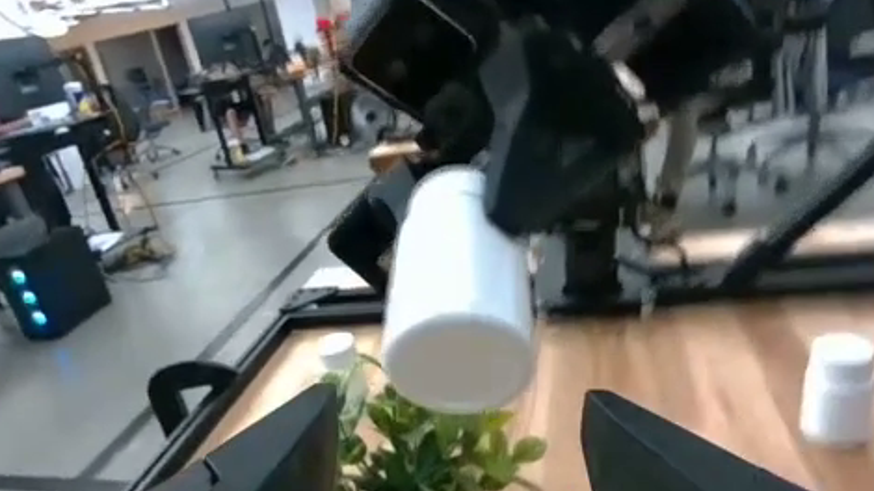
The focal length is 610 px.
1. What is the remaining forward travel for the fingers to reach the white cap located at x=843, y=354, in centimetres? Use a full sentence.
Counting only the direction the gripper points, the white cap located at x=843, y=354 is ahead of the jaw tips by 26.6 centimetres.
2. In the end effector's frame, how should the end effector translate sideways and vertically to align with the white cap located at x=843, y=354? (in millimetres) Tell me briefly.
It's 271 millimetres to the right and 103 millimetres down.
